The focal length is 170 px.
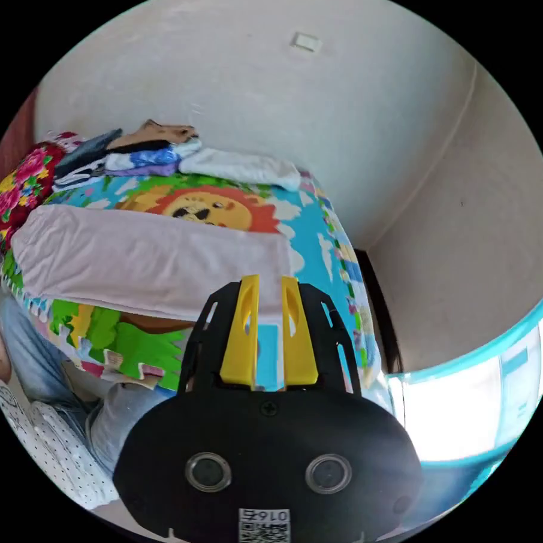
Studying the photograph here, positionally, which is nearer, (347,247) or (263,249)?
(263,249)

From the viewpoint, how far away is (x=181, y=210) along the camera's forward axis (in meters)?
0.535

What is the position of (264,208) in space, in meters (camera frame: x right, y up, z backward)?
(-0.027, 0.246, -0.639)

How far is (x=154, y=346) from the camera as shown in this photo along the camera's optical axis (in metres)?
0.273

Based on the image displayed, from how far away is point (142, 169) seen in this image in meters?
0.616

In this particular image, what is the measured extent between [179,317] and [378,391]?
1.670 m

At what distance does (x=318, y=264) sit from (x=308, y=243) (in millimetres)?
91

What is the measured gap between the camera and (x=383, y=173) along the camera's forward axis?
1.083 metres

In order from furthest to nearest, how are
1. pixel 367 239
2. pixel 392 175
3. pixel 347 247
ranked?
1. pixel 367 239
2. pixel 392 175
3. pixel 347 247

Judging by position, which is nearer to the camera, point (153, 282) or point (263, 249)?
point (153, 282)

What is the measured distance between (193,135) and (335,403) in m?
1.119

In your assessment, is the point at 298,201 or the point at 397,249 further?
the point at 397,249

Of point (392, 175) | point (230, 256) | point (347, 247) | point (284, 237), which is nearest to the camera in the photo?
point (230, 256)

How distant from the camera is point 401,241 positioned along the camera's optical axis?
136.4cm

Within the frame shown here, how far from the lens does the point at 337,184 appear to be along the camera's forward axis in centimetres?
120.2

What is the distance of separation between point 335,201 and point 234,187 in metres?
0.975

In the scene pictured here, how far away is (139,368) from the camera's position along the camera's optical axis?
240 millimetres

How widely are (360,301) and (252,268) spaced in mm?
359

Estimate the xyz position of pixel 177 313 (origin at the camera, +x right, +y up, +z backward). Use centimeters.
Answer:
(-19.9, -8.8, -31.8)

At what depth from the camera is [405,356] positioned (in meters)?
1.147

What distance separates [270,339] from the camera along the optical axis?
1.138 feet

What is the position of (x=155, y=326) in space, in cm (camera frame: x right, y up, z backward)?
(-24.8, -11.4, -29.7)

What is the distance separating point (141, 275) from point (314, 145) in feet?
4.049
